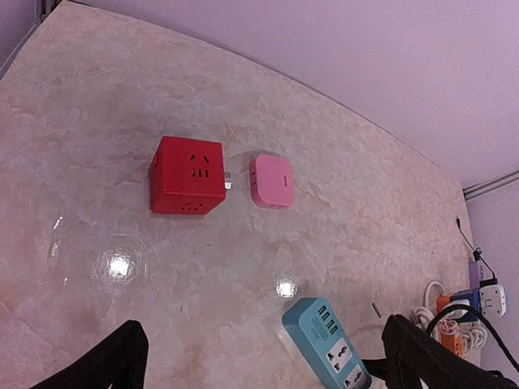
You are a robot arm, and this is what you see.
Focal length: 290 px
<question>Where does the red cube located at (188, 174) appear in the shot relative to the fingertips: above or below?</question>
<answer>above</answer>
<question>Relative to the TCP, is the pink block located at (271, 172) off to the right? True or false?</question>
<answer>true</answer>
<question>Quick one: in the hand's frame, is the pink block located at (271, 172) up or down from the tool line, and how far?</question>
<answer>down: 4.2 cm</answer>
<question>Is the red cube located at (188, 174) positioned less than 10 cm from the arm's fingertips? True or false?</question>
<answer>false</answer>
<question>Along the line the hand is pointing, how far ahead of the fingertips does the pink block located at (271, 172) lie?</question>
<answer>26.6 cm</answer>
